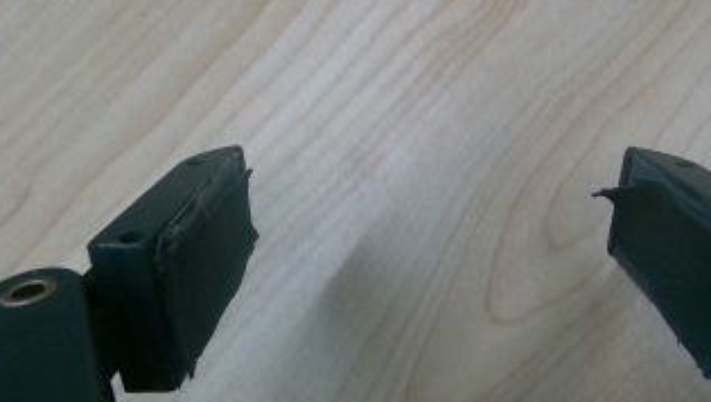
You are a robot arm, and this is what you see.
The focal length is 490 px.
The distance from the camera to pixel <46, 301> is 68 millimetres.
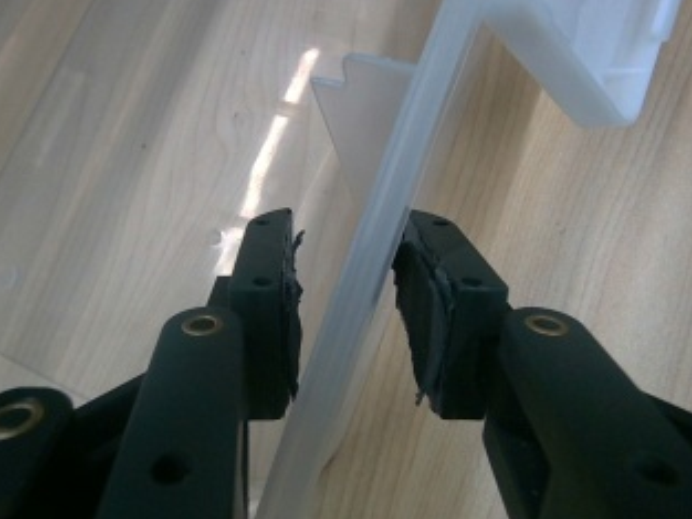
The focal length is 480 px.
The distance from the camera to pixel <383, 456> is 152 millimetres.
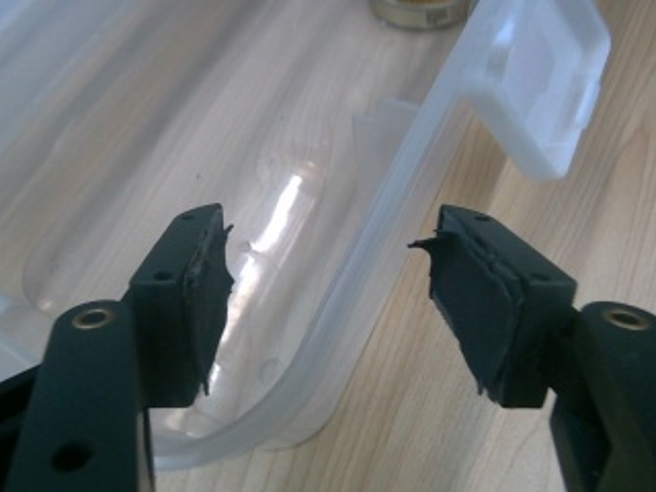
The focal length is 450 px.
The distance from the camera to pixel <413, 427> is 171 millimetres.
